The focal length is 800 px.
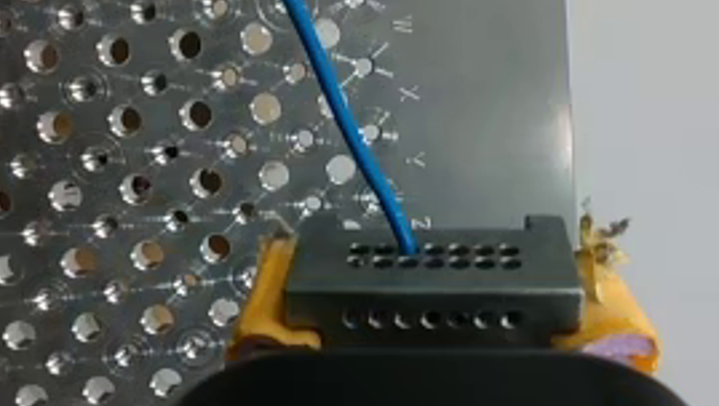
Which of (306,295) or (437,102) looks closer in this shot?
(306,295)

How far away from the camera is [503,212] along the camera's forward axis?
0.248 meters

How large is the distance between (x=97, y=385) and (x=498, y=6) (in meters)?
0.168

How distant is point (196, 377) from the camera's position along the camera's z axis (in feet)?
0.835

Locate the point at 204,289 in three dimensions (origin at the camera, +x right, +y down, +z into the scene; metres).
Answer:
(-0.047, 0.027, 0.250)

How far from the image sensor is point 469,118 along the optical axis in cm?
24.4

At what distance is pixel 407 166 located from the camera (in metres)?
0.245

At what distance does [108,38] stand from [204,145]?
4.0cm

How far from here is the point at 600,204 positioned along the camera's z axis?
25.8 centimetres

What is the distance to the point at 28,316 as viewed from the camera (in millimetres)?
250

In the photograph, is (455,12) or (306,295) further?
(455,12)

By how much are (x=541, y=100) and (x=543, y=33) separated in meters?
0.020

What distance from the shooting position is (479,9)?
0.239 metres

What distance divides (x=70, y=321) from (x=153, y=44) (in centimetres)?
8.7

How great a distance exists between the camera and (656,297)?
0.867 feet

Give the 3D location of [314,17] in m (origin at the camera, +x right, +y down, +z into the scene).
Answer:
(-0.013, -0.054, 0.238)

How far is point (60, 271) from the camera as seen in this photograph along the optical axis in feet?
0.814

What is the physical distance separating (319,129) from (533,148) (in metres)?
0.066

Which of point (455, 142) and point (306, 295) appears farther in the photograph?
point (455, 142)

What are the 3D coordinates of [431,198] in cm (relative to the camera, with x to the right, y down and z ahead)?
(2.2, -0.1, 24.7)

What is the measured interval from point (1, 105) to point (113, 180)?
0.037 meters
